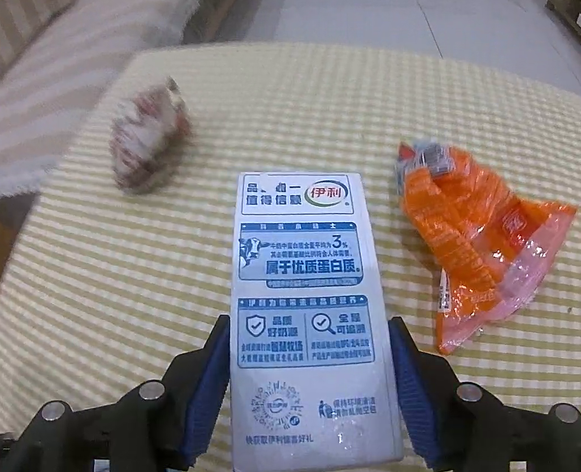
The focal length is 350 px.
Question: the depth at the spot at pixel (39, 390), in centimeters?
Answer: Looks like 18.5cm.

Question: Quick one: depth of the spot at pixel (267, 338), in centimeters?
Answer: Looks like 9.9cm.

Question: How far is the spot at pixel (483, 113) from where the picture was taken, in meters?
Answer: About 0.245m.

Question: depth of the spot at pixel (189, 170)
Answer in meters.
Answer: Maybe 0.252m.

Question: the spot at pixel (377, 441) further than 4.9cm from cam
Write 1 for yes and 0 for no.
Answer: 1

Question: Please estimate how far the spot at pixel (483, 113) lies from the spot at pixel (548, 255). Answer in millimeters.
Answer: Straight line: 142mm.

